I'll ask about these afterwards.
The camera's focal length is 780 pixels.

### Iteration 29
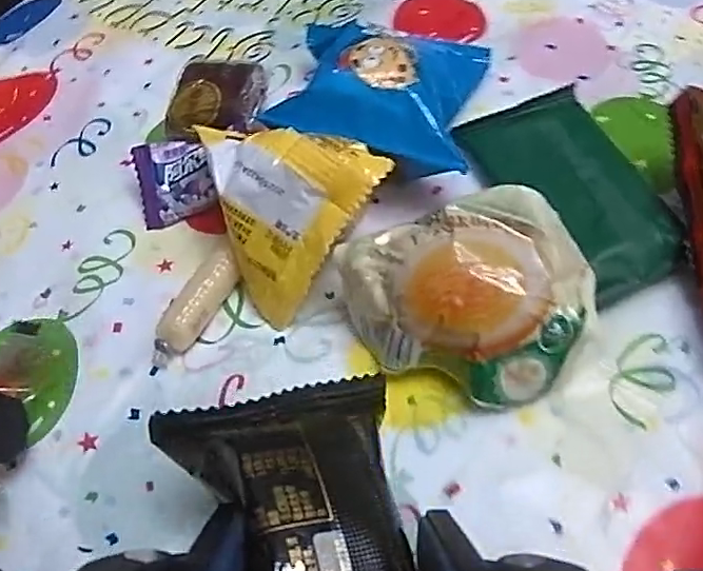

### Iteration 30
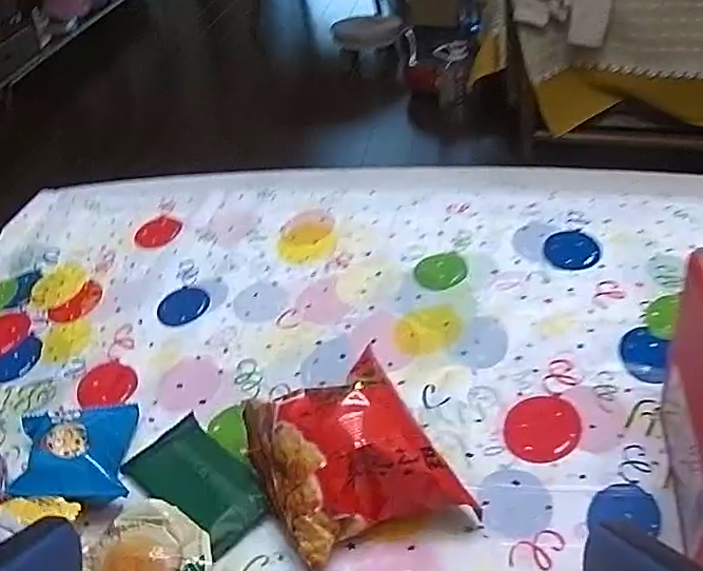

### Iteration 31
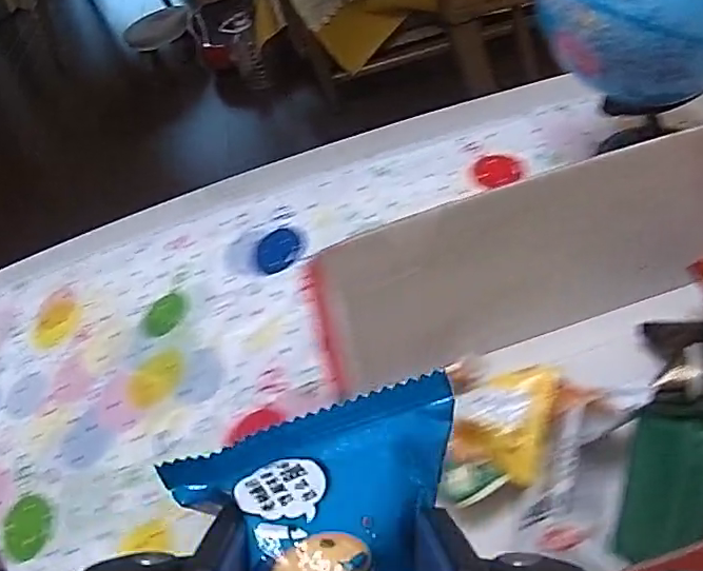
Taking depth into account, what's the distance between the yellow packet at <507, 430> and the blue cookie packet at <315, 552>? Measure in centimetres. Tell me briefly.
About 26.5 cm apart.
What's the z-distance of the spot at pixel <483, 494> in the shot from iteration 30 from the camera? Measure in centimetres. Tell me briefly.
It's roughly 38.2 cm from the lens.
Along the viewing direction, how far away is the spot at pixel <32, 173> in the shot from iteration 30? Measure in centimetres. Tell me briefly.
Depth: 251.9 cm.
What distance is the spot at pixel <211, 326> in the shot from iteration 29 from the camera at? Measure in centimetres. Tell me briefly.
About 23.5 cm.
